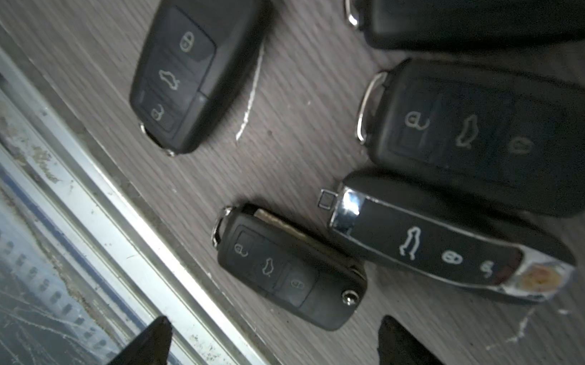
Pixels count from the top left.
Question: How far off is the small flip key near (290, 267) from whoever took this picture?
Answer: 93 mm

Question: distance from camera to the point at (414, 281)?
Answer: 101 mm

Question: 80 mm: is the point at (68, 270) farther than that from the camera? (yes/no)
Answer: yes

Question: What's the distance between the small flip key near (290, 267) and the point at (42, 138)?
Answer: 149 mm

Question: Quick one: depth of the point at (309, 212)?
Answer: 103 mm

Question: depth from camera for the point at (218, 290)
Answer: 132 mm

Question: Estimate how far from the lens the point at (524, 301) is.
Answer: 79 mm

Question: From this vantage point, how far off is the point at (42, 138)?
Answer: 125 mm

